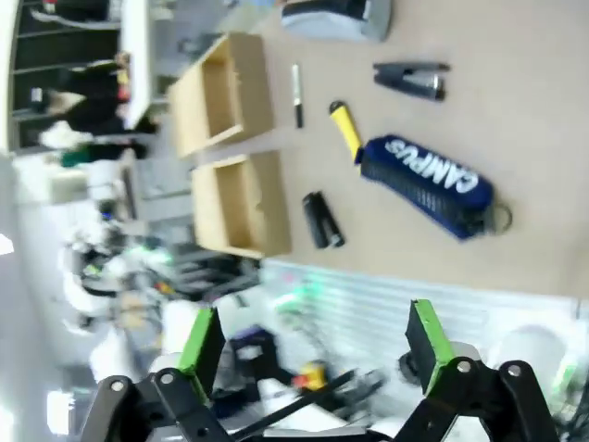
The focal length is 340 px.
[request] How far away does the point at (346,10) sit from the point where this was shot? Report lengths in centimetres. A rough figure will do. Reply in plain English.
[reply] The distance between the lens and the point at (346,10) is 43 centimetres.
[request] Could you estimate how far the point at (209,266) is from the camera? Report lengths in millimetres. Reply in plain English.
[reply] In this image, the depth of the point at (209,266) is roughly 2755 millimetres.
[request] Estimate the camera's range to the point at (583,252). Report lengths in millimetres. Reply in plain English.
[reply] The camera sees the point at (583,252) at a depth of 303 millimetres.
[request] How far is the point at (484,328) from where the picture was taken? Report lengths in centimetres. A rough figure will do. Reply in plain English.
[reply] The estimated depth of the point at (484,328) from the camera is 57 centimetres.
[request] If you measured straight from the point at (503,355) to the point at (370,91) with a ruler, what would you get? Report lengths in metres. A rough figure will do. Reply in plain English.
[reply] distance from the point at (503,355) to the point at (370,91) is roughly 0.50 metres
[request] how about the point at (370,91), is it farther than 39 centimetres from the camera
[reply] Yes
